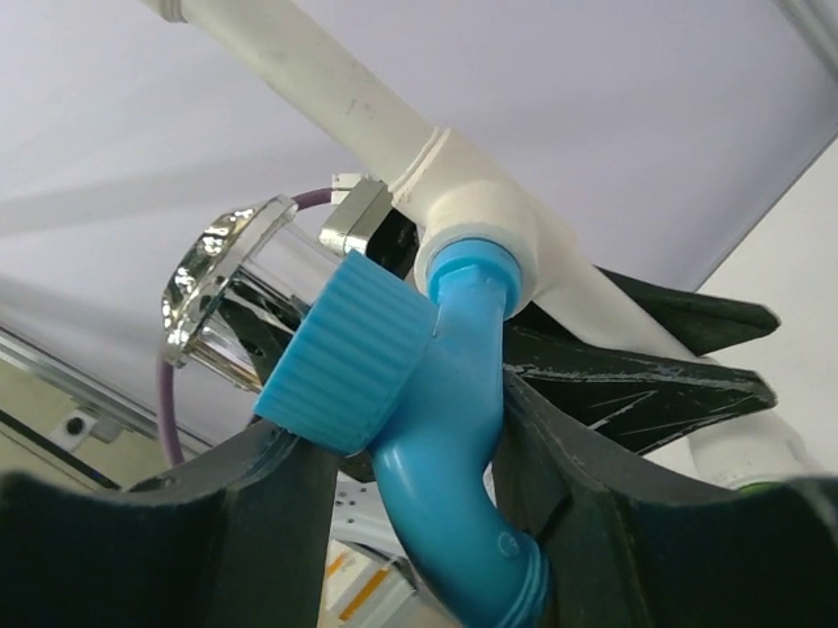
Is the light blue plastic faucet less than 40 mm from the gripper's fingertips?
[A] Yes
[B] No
[B] No
